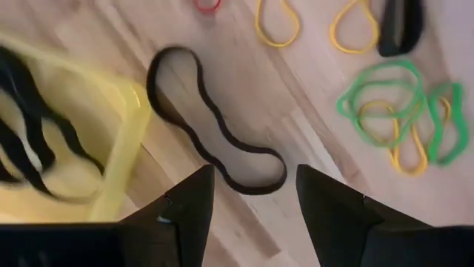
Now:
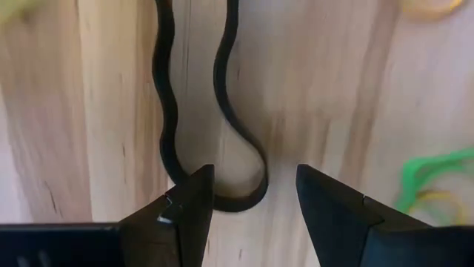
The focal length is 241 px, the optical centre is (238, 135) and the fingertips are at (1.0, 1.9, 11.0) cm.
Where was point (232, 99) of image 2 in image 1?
[238, 137]
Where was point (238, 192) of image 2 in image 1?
[268, 182]
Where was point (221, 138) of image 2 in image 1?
[247, 158]
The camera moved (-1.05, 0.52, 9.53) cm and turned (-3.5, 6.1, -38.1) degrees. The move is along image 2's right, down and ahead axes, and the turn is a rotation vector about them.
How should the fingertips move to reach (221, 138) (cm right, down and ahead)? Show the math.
In image 1: (247, 158)
Lens distortion: small
Without the rotation = (247, 158) rotated by (3.5, -6.1, 38.1) degrees = (212, 137)
Disparity in x = 212 - 221 = -9 px, too small to triangulate
Estimated depth ~ 12.2 cm
Right of the camera = (x - centre x) * depth / focal length = (221 - 238) * 12.2 / 241 = -0.9 cm
Down from the camera = (y - centre y) * depth / focal length = (138 - 135) * 12.2 / 241 = 0.2 cm
Offset = (right, down, depth) - fingertips = (-0.9, 0.2, 12.2) - (1.0, 1.9, 11.0) = (-1.9, -1.7, 1.2) cm
Between the fingers? no
